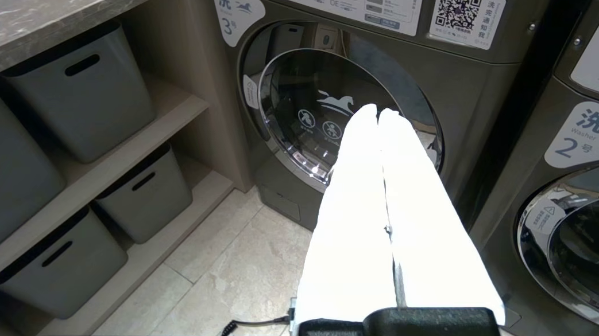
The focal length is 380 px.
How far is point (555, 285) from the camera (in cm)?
84.6
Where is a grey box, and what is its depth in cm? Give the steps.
Location: (147, 196)
Edges: (117, 222), (180, 171)
Size in pixels = sqrt((180 - 117)**2 + (222 - 171)**2) = 81 px
True size ~ 22.9 cm
Depth = focal length * true size / size in pixels = 380 * 22.9 / 81 = 107.4 cm
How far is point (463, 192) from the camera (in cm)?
89.1
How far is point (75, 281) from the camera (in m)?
1.033
